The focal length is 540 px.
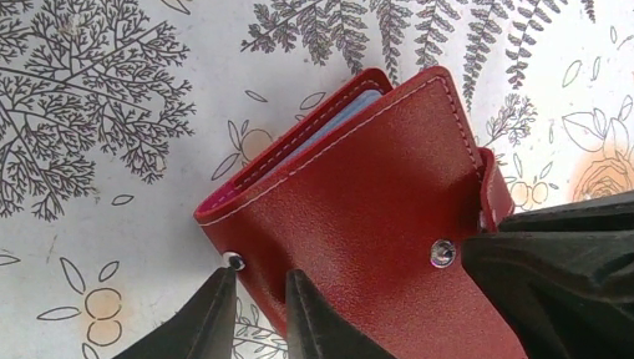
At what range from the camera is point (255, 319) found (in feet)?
0.521

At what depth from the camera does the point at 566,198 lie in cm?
21.7

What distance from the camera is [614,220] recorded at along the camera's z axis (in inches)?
4.71

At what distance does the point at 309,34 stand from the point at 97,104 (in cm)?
6.4

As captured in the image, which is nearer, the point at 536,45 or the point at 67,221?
the point at 67,221

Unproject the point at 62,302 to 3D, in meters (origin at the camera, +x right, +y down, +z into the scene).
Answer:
(-0.066, 0.032, 0.133)

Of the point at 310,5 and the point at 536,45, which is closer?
the point at 310,5

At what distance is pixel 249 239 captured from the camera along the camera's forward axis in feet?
0.468

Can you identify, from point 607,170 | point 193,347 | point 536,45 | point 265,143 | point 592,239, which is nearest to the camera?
point 193,347

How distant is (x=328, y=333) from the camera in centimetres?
9.6

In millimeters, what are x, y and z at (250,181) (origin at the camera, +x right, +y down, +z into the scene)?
(-19, 1, 151)

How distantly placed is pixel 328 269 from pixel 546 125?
0.356ft

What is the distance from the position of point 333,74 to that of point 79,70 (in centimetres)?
7.2

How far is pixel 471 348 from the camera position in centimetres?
17.1

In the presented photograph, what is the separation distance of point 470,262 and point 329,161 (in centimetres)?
4.8

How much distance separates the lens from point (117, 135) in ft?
0.446

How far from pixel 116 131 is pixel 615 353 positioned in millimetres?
123

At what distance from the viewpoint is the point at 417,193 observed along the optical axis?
0.512 ft

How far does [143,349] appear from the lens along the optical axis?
0.278 ft

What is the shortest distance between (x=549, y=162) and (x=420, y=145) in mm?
81

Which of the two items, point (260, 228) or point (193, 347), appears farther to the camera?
point (260, 228)

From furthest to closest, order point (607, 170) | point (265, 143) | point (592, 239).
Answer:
point (607, 170), point (265, 143), point (592, 239)

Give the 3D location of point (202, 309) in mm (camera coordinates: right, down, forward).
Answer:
(-23, 27, 106)
